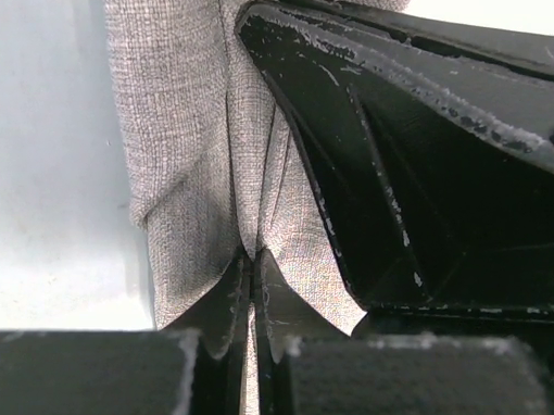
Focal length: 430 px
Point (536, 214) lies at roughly 3.1 inches from the camera.
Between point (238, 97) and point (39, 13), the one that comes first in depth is point (39, 13).
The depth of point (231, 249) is 5.3 inches.
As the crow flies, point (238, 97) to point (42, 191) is 2.2 inches.
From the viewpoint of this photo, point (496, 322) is 3.3 inches away.
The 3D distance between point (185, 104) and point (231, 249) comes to 2.1 inches.
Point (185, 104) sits 3.9 inches from the camera.
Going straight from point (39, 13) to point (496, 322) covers 4.4 inches.
